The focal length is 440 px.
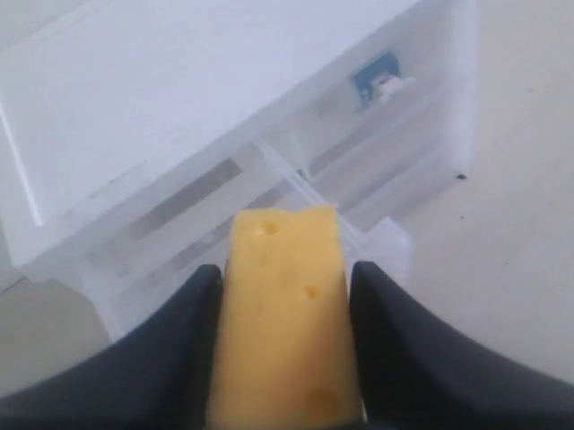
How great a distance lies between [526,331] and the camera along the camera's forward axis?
37.1cm

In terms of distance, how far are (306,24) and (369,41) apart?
1.98 inches

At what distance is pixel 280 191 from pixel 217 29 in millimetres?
130

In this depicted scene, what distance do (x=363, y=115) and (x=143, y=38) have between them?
0.600 ft

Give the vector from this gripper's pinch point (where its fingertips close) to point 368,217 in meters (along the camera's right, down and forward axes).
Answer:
(0.079, -0.011, 0.308)

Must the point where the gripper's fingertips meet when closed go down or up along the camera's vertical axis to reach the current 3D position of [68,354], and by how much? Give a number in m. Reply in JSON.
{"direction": "down", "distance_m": 0.140}

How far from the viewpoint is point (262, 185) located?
1.072ft

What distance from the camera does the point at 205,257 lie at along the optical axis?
1.114 feet

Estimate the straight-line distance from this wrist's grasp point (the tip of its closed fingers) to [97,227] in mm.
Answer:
167

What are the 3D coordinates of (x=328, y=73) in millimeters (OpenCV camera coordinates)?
(27, -77, 278)

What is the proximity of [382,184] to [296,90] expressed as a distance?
171 millimetres

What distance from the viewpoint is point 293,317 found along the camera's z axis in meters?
0.096

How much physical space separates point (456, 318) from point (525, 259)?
0.278 ft

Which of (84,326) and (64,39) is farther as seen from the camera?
(84,326)

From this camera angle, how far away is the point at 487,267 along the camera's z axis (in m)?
0.410

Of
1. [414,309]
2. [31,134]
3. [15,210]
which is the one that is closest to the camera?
[414,309]

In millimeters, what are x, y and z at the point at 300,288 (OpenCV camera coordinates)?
(4, 22, 102)

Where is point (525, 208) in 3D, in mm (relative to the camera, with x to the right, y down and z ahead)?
(233, 13, 433)

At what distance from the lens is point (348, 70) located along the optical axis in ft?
0.939

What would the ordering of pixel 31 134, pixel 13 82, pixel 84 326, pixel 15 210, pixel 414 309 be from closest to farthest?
pixel 414 309
pixel 15 210
pixel 31 134
pixel 13 82
pixel 84 326

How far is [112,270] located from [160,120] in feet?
0.351

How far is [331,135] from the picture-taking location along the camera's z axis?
1.099ft

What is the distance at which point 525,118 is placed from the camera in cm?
49.4

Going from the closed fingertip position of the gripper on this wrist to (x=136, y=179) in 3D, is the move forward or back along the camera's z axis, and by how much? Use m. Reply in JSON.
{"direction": "forward", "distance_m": 0.132}

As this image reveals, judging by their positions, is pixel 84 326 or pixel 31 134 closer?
pixel 31 134

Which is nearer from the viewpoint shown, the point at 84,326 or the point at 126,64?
the point at 126,64

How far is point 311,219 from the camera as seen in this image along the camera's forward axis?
12.2 cm
